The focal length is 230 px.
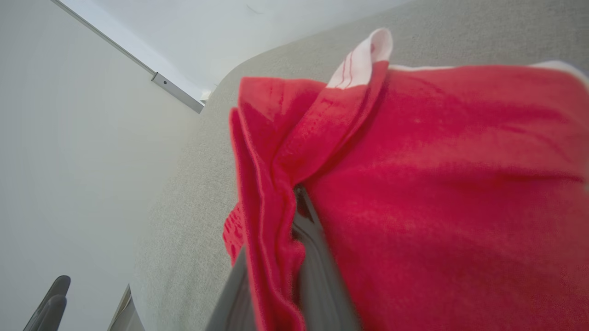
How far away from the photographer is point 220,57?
62.1cm

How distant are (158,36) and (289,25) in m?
0.46

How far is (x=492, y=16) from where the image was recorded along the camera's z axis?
15.9 cm

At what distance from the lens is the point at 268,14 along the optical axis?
44.2cm

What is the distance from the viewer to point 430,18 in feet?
0.64

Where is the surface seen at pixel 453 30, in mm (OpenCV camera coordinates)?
(125, -105, 173)

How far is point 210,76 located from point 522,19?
73.7 centimetres

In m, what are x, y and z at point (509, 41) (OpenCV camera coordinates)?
(0.140, -0.079, 0.139)

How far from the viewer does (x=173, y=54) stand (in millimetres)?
698

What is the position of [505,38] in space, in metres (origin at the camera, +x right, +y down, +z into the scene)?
(0.140, -0.083, 0.143)

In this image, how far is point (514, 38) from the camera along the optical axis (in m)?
0.14

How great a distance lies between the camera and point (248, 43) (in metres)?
0.54

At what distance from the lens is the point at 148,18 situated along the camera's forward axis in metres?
0.61

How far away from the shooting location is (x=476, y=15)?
0.17 metres
